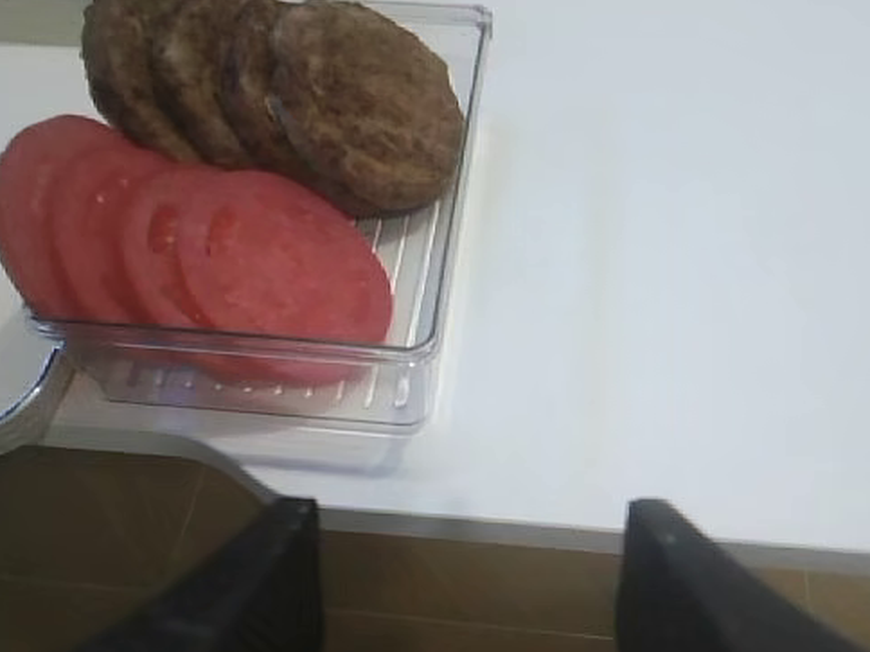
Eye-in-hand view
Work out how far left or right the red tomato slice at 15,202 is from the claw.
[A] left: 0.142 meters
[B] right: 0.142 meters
A
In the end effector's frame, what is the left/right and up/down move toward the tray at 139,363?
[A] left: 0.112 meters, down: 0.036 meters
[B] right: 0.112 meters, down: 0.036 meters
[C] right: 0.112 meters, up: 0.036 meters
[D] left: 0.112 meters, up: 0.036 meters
A
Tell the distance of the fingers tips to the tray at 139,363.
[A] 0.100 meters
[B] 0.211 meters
B
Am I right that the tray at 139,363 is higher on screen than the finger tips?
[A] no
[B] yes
B
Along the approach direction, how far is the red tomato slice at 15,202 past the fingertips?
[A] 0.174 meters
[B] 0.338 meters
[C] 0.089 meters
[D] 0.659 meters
A
